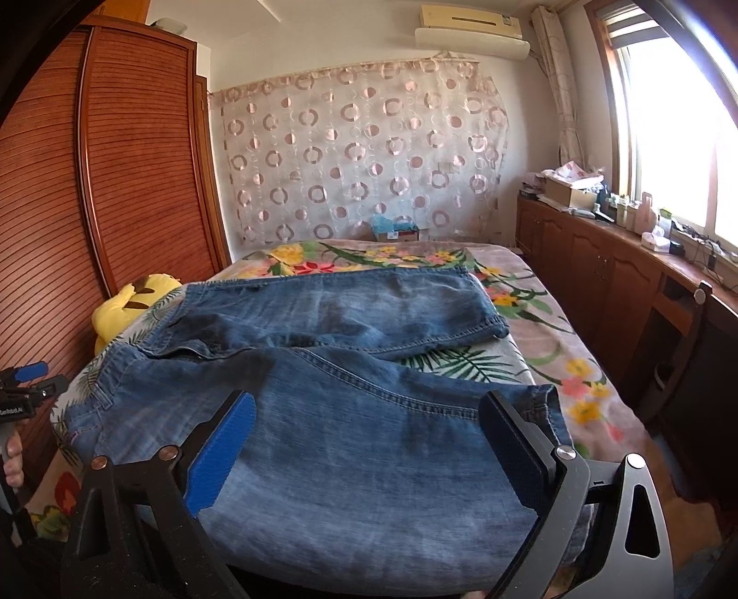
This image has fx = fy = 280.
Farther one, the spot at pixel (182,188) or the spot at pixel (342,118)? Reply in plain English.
That would be the spot at pixel (342,118).

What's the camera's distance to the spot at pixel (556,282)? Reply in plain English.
Around 1.152 m.

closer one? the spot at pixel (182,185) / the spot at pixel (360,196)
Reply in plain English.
the spot at pixel (182,185)

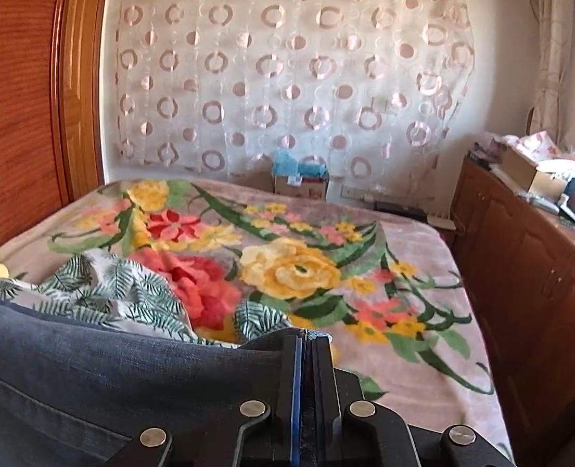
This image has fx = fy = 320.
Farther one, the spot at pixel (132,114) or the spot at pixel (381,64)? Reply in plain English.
That would be the spot at pixel (132,114).

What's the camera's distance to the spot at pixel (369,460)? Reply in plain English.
Around 0.059 m.

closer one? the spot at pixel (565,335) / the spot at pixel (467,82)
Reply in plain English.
the spot at pixel (565,335)

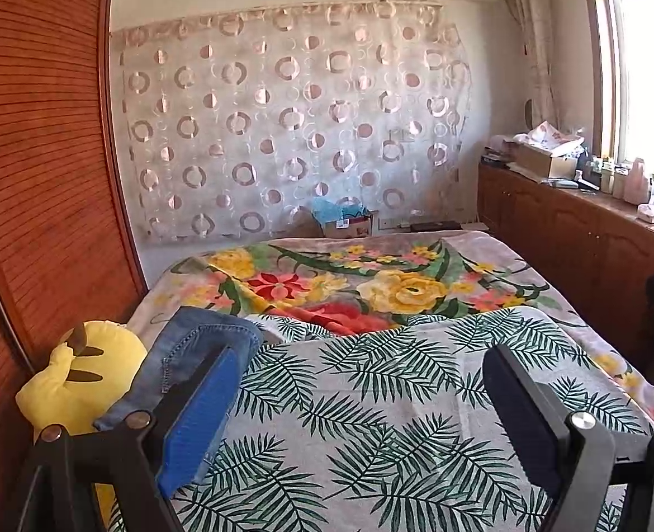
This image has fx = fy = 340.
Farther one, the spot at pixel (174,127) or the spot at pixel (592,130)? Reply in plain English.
That would be the spot at pixel (174,127).

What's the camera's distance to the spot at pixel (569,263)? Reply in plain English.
Around 1.387 m.

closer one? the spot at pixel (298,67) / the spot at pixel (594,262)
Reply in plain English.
the spot at pixel (594,262)

